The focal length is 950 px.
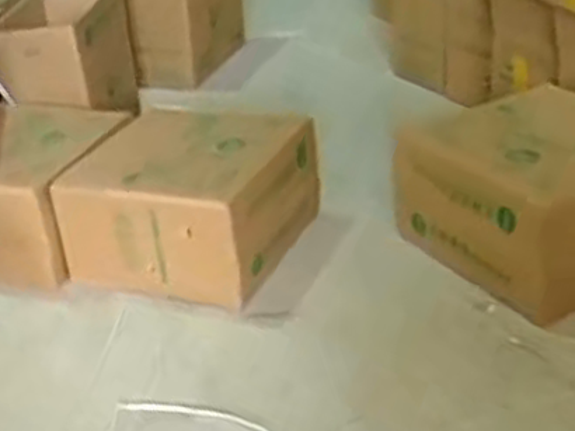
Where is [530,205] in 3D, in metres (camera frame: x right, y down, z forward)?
(0.371, -0.016, 1.511)

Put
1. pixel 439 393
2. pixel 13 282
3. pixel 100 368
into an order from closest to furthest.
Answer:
pixel 439 393 < pixel 100 368 < pixel 13 282

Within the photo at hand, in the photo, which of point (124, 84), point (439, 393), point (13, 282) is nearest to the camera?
point (439, 393)

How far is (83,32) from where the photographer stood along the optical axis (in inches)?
81.87

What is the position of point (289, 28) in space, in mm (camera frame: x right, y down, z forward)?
(5, -533, 2733)

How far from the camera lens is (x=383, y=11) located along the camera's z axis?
2.562 metres

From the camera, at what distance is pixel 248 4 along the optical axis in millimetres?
2763

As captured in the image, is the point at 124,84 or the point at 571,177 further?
the point at 124,84

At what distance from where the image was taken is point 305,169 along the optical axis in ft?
5.872

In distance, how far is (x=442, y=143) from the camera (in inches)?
60.73

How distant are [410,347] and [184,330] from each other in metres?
0.364

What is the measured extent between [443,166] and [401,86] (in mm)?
956

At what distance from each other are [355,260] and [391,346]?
0.378m

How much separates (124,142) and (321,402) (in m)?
0.762

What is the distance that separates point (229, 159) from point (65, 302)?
374 millimetres

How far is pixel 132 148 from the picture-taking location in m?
1.885

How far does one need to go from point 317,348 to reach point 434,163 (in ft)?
1.151

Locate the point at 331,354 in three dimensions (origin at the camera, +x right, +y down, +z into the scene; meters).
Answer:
(0.066, 0.211, 1.467)

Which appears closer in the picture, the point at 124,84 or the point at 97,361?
the point at 97,361

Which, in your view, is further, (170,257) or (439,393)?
(170,257)

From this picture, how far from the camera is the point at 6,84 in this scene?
2046 millimetres

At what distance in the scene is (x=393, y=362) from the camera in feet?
4.703

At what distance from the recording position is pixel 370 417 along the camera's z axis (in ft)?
4.328
